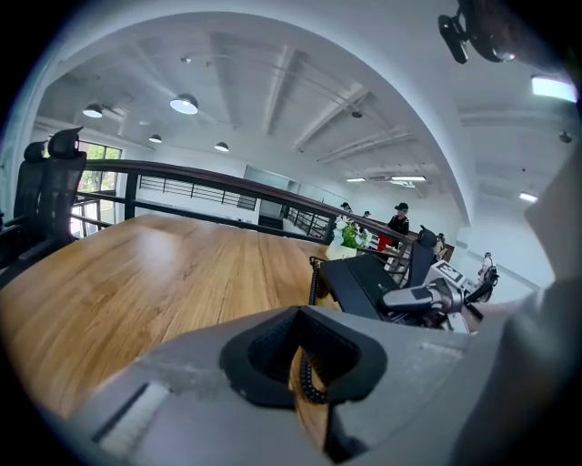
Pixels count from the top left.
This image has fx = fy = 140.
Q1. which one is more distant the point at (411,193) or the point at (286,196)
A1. The point at (411,193).

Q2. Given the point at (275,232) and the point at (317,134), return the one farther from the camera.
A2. The point at (317,134).

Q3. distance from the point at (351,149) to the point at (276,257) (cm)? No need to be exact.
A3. 498 cm.

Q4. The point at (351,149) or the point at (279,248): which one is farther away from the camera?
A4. The point at (351,149).

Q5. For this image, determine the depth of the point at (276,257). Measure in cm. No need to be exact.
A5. 47 cm.

